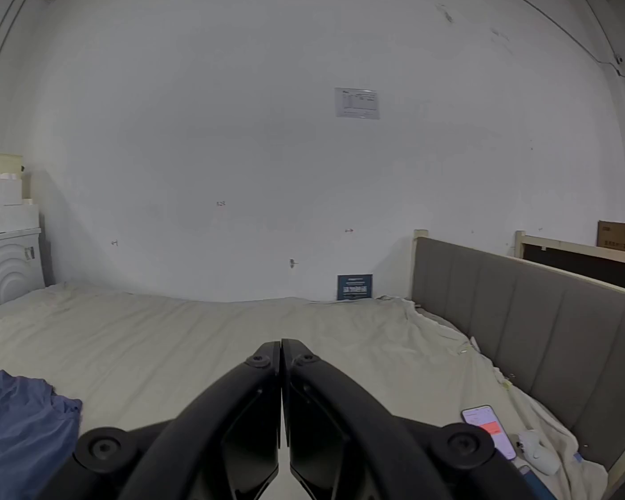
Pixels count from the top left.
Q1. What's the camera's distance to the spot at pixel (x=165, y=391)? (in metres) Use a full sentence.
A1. In this image, the depth of the spot at pixel (x=165, y=391) is roughly 0.471 m.

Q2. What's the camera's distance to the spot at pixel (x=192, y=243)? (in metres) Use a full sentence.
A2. In this image, the depth of the spot at pixel (x=192, y=243) is roughly 1.126 m.

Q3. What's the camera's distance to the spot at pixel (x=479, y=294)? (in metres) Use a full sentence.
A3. In this image, the depth of the spot at pixel (x=479, y=294) is roughly 0.657 m.

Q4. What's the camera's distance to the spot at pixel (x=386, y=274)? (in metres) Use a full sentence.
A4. In this image, the depth of the spot at pixel (x=386, y=274) is roughly 1.242 m.

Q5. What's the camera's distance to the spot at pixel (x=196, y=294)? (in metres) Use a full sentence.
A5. In this image, the depth of the spot at pixel (x=196, y=294) is roughly 1.163 m.

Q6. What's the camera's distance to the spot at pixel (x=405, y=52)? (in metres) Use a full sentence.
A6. In this image, the depth of the spot at pixel (x=405, y=52) is roughly 1.072 m.

